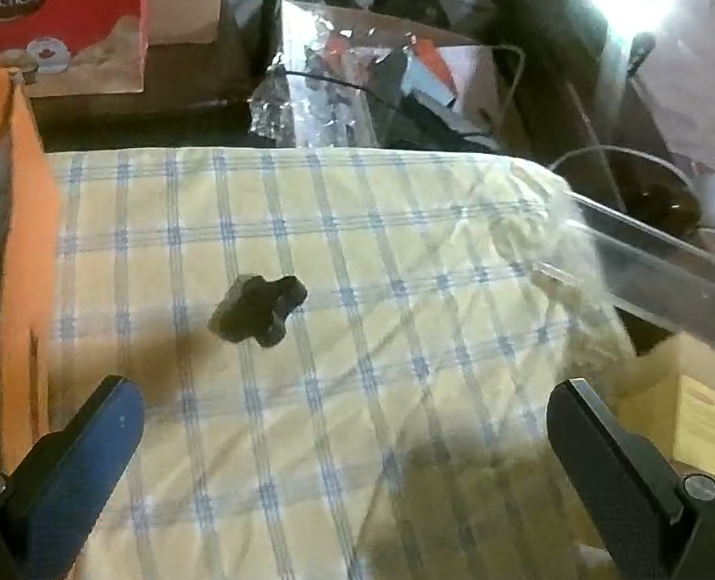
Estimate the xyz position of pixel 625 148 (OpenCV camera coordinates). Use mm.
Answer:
(298, -149, 475)

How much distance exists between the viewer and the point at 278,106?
47.3cm

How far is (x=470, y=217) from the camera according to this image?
1.039ft

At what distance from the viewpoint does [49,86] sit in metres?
0.465

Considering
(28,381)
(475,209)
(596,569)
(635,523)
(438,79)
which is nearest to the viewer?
(635,523)

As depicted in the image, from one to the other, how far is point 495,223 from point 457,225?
31 millimetres

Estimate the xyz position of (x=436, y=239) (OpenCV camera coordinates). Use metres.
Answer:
(0.048, -0.030, 0.300)

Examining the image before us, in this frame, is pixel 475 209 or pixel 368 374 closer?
pixel 368 374

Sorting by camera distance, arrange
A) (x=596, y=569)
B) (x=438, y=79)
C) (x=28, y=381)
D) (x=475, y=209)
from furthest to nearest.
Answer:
(x=438, y=79)
(x=475, y=209)
(x=596, y=569)
(x=28, y=381)

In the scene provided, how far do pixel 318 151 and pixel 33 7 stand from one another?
37.2 centimetres

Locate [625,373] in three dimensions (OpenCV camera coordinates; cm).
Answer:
(17.1, 5.7, 28.2)

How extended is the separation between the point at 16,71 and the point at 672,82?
979 millimetres

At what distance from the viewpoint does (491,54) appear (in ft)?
2.293

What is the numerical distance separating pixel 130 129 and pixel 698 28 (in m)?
0.995

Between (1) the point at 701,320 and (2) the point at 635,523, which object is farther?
(1) the point at 701,320

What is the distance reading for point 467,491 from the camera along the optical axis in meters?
0.230

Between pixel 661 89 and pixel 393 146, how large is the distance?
57.9 cm

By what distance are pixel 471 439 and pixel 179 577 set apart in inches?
6.15

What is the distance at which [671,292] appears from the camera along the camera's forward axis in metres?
0.257

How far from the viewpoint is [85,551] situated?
16.9cm

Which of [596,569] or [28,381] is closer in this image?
[28,381]

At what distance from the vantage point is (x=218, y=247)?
25.6cm

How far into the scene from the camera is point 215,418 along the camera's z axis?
0.705 ft
